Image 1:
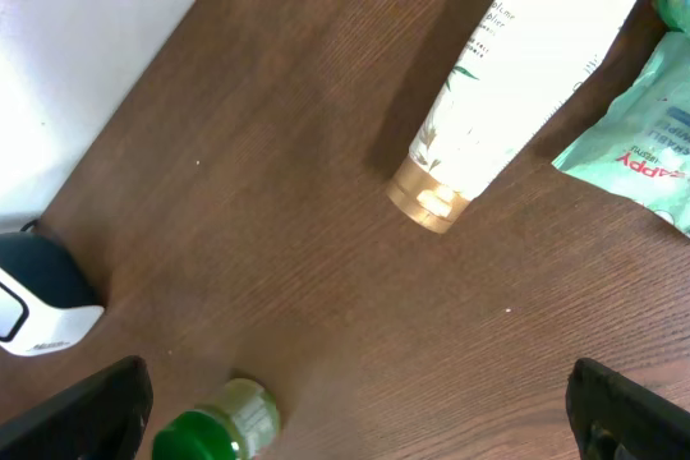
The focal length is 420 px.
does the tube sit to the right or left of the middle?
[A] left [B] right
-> [B] right
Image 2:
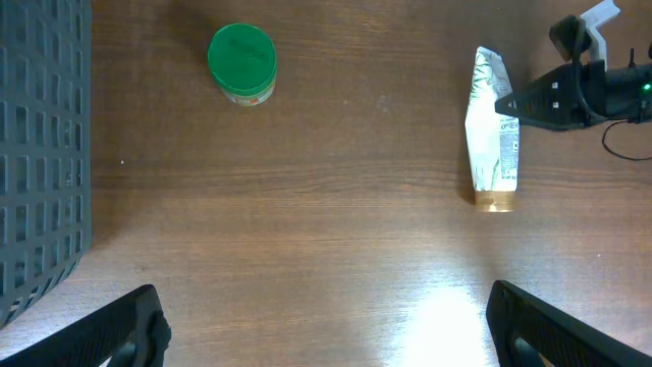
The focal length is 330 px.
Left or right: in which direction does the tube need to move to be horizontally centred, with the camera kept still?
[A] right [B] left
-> [B] left
